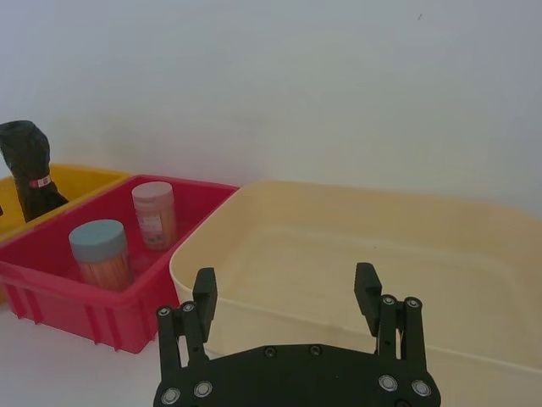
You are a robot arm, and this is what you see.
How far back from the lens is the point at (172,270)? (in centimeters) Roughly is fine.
Close to 29 cm.
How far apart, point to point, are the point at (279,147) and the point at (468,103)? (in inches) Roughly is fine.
That's roughly 9 in.
